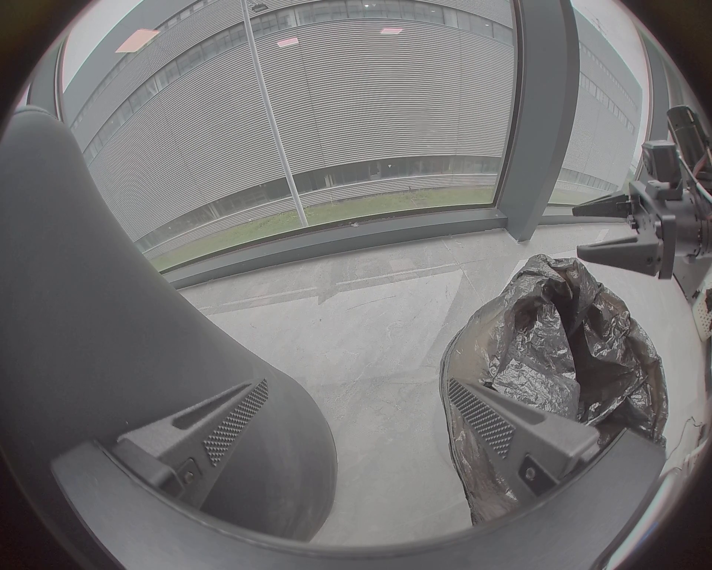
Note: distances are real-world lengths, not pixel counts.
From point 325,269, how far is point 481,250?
1.472 ft

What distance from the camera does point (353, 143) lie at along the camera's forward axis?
1.340ft

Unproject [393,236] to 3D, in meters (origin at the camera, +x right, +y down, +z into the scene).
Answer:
(0.103, -0.141, 0.531)

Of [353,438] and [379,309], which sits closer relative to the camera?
[353,438]

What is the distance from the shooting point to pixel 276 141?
14.75 inches

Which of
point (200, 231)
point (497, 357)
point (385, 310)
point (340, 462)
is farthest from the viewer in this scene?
point (200, 231)

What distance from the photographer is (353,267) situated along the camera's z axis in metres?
0.508

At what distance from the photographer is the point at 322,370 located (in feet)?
1.134

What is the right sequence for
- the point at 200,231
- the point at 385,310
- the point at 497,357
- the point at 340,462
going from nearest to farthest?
the point at 497,357 < the point at 340,462 < the point at 385,310 < the point at 200,231

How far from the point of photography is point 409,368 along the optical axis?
329 millimetres

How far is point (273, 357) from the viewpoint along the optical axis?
1.224 feet

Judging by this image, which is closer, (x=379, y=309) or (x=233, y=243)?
(x=379, y=309)

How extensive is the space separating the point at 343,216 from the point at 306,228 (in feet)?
0.385

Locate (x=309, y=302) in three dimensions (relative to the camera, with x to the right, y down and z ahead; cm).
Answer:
(-11.4, 4.0, 45.1)

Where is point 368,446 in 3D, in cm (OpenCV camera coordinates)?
(1.8, 25.5, 25.4)

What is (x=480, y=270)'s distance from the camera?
1.476 feet

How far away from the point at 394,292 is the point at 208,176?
22.62 inches

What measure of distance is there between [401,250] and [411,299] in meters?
0.165

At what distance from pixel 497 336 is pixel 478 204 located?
2.117 feet

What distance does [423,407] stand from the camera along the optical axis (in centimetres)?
28.2

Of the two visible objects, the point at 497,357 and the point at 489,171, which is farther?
the point at 489,171

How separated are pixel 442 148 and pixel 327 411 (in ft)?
2.201

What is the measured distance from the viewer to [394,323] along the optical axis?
1.282ft
